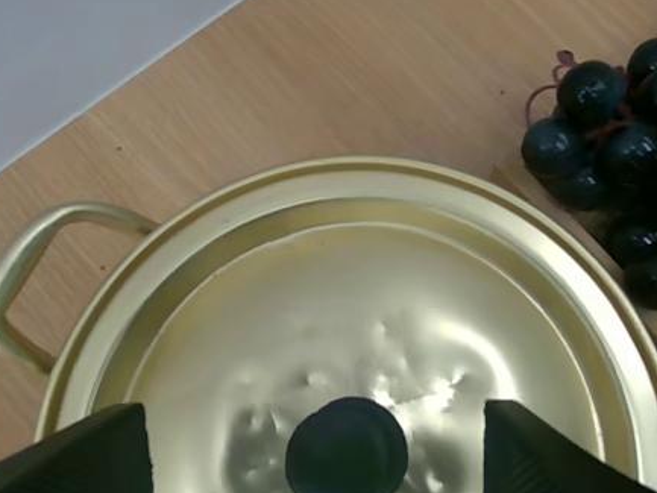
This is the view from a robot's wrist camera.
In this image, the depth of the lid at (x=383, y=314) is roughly 163 millimetres.
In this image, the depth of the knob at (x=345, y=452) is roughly 126 millimetres.
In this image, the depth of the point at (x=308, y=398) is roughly 155 millimetres.
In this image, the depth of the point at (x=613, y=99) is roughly 184 millimetres.
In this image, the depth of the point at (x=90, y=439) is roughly 95 millimetres.
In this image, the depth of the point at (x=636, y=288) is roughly 188 millimetres.
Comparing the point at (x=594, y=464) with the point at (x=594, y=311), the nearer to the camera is the point at (x=594, y=464).
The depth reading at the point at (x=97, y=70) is 288 millimetres.
